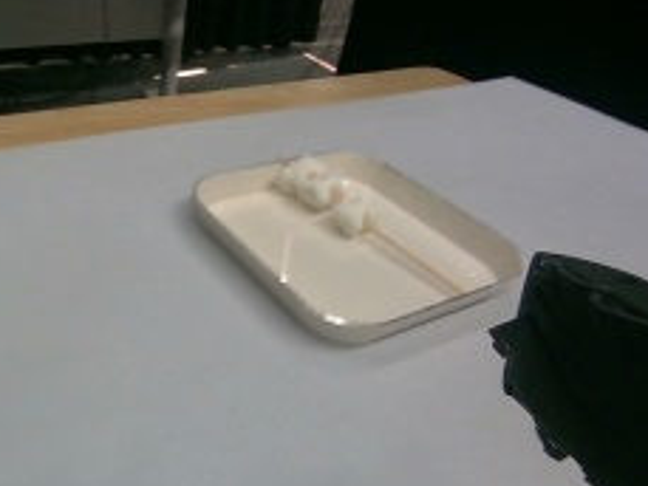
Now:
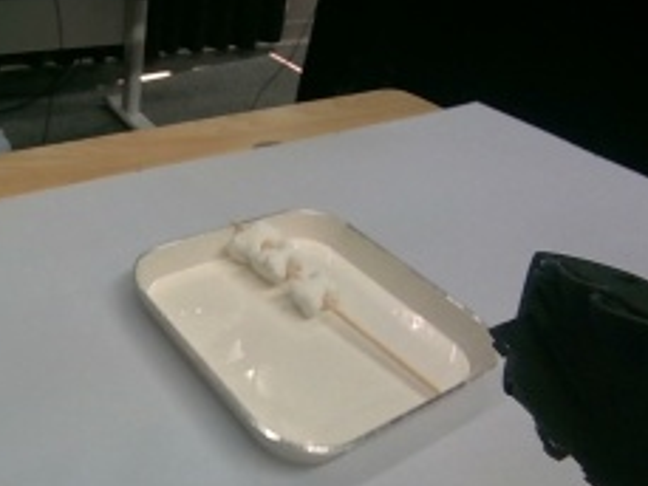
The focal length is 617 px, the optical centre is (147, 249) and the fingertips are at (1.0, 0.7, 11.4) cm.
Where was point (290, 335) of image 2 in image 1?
[333, 250]
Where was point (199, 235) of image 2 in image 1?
[250, 169]
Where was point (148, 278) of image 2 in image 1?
[207, 200]
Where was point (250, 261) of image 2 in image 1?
[296, 190]
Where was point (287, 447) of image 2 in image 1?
[333, 324]
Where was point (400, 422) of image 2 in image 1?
[431, 311]
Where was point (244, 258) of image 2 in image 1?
[291, 189]
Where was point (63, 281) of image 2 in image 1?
[126, 203]
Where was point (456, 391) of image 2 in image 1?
[483, 292]
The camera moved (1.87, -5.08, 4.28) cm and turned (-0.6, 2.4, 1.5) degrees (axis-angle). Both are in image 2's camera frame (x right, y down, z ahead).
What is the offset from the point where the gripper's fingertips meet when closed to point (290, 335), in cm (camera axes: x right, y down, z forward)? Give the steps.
In image 1: (333, 250)
Lens distortion: small
Without the rotation = (333, 250) rotated by (0.6, -2.4, -1.5) degrees = (305, 239)
Parallax in y = 239 − 335 = -96 px
Pixels from centre = 239 − 249 = -10 px
Depth = (focal length × move down − pixels from centre × move ahead) ÷ parallax = (617 × (-5.08) − (-10) × 4.28) ÷ (-96) = (-3134.36 − (-42.8)) ÷ (-96) = -3091.56 ÷ (-96) = 32.2 cm
Right of the camera = (x − centre x) × depth ÷ focal length = (290 − 147) × 32.2 ÷ 617 = 7.5 cm
Down from the camera = (y − centre y) × depth ÷ focal length = (335 − 249) × 32.2 ÷ 617 = 4.5 cm
Offset = (right, down, depth) − fingertips = (7.5, 4.5, 32.2) − (1.0, 0.7, 11.4) = (6.5, 3.8, 20.8) cm
Would the fingertips close on that exact spot? no
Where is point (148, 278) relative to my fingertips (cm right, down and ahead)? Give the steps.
In image 1: (207, 200)
Lens distortion: small
Without the rotation = (207, 200) rotated by (0.6, -2.4, -1.5) degrees = (180, 192)
Parallax in y = 192 − 278 = -86 px
Pixels from centre = 192 − 249 = -57 px
Depth = (focal length × move down − pixels from centre × move ahead) ÷ parallax = (617 × (-5.08) − (-57) × 4.28) ÷ (-86) = (-3134.36 − (-243.96)) ÷ (-86) = -2890.4 ÷ (-86) = 33.6 cm
Right of the camera = (x − centre x) × depth ÷ focal length = (148 − 147) × 33.6 ÷ 617 = 0.1 cm
Down from the camera = (y − centre y) × depth ÷ focal length = (278 − 249) × 33.6 ÷ 617 = 1.6 cm
Offset = (right, down, depth) − fingertips = (0.1, 1.6, 33.6) − (1.0, 0.7, 11.4) = (-0.9, 0.9, 22.2) cm
Would the fingertips close on that exact spot? no
